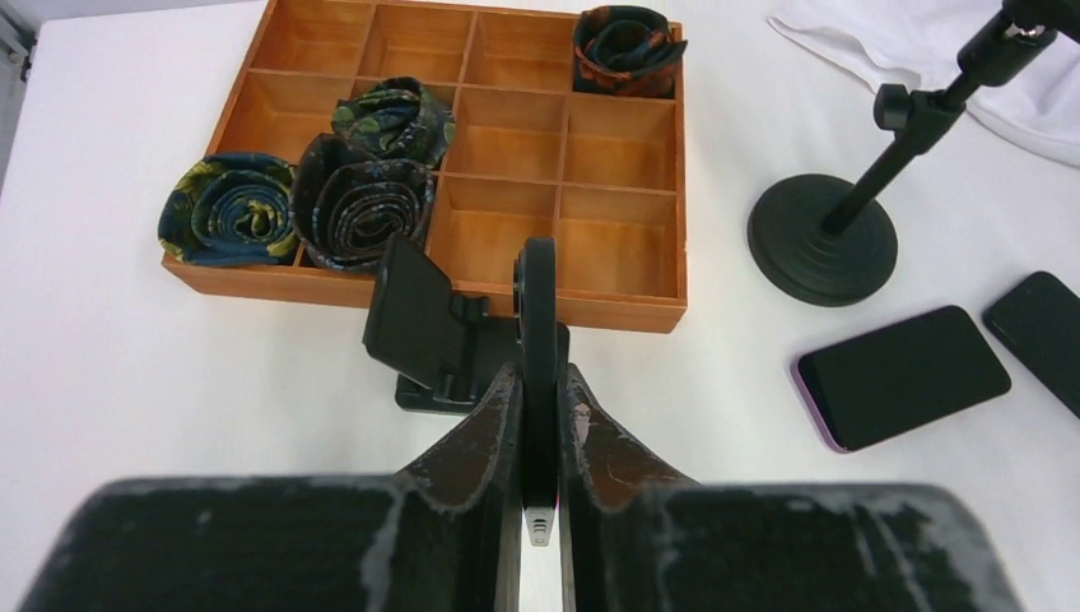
grip width for the purple-edged phone seen at (906, 375) (centimeters) = 7
Euclidean distance the low stand seen at (413, 313) to the dark phone seen at (1046, 334) (centimeters) = 44
the dark phone seen at (1046, 334) vs the low stand seen at (413, 313) nearer camera = low stand
distance from the tall stand seen at (820, 235) to the purple-edged phone seen at (906, 375) (centimeters) = 12
